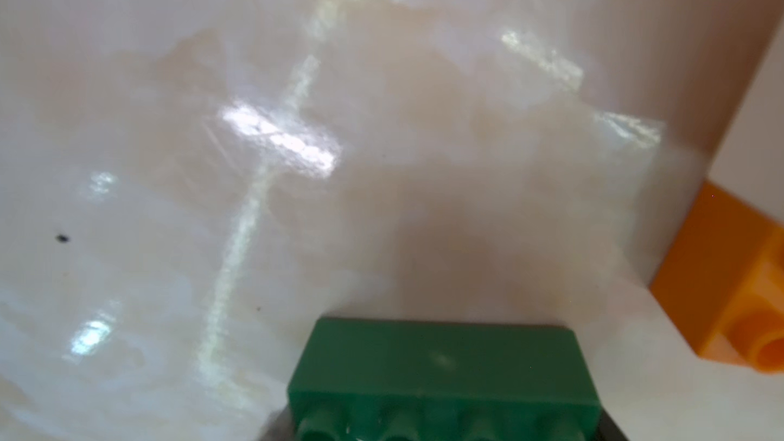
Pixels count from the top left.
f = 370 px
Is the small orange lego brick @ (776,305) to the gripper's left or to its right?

right

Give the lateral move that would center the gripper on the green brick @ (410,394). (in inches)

left 0.2 in

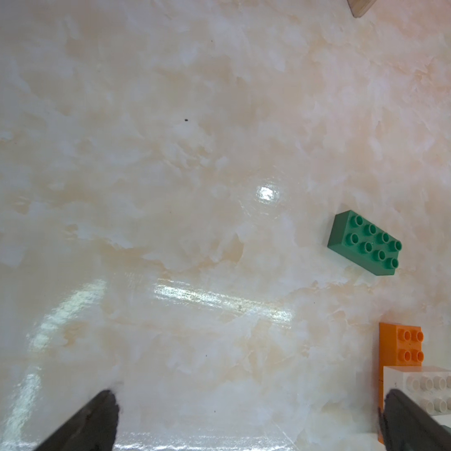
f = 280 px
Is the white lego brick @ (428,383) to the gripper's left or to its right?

right

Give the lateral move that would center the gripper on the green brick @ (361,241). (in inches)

right 3.7 in

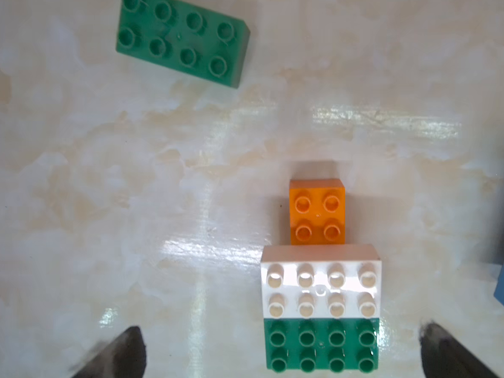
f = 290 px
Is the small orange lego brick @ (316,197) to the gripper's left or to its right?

right

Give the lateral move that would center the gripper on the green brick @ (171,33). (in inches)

left 2.2 in

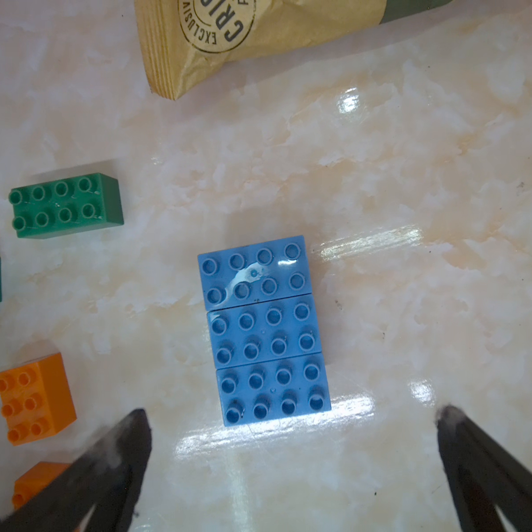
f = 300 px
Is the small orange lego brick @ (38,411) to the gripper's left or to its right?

left

